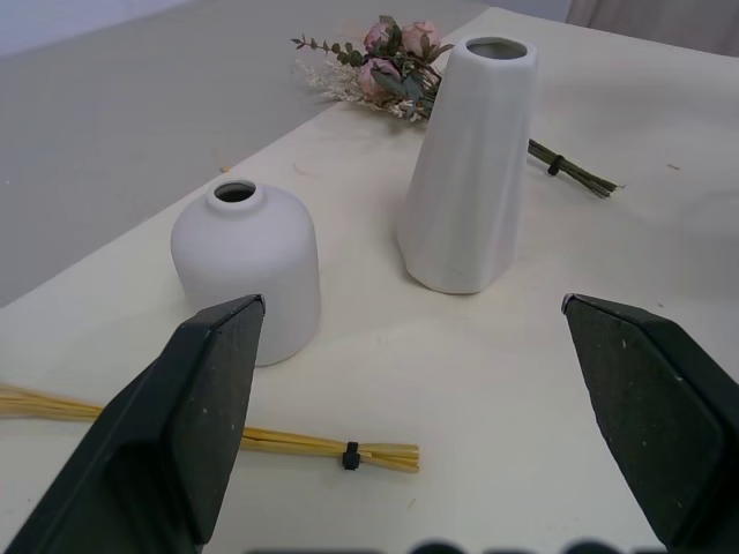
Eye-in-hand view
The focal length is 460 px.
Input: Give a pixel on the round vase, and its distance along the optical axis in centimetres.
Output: 247,268, 20.0 centimetres
